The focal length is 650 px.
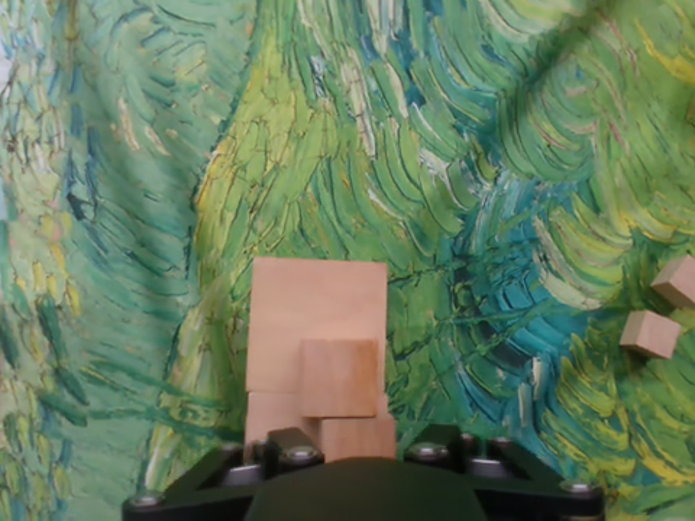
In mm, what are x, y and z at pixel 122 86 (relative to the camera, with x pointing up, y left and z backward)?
(94, 121, -358)

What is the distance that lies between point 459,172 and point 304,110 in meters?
0.093

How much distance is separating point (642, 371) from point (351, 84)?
227mm

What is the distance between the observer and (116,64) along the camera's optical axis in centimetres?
36.0

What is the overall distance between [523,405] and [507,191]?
0.118m

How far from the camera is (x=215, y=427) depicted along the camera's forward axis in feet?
1.099

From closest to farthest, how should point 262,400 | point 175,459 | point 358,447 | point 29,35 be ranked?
point 358,447, point 262,400, point 175,459, point 29,35

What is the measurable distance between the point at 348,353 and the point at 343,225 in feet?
0.369

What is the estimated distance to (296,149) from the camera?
36.2 cm

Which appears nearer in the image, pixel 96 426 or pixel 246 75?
pixel 96 426

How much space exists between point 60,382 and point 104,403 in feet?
0.080

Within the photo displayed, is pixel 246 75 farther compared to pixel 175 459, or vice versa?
pixel 246 75

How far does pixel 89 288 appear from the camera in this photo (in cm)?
34.3

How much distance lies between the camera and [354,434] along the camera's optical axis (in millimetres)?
256

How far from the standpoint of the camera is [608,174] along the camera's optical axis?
14.52 inches

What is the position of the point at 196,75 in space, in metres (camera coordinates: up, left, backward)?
(0.101, 0.083, -0.363)

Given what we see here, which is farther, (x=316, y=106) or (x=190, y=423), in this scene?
(x=316, y=106)

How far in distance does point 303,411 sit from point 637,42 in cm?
29.5

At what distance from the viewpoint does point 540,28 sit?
37.5 cm

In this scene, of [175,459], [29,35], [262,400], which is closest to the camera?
[262,400]

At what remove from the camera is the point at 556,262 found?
0.362 m

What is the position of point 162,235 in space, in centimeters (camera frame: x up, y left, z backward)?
(1.3, 9.7, -34.9)

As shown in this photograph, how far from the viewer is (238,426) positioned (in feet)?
1.101
